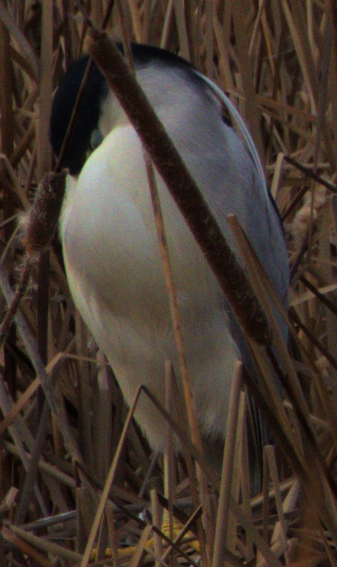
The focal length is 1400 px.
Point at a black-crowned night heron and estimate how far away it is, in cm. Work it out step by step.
Position in the image: (135, 245)
Opposite edges: (135, 45), (209, 452)
Size in the image = sqrt((209 - 135)^2 + (452 - 45)^2) = 414 px
Physical size: about 33.0 cm
Depth = focal length * physical size / size in the image = 1400 * 33.0 / 414 = 111.6 cm
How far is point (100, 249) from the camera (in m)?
1.089
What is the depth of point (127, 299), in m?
1.119
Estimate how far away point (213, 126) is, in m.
1.121
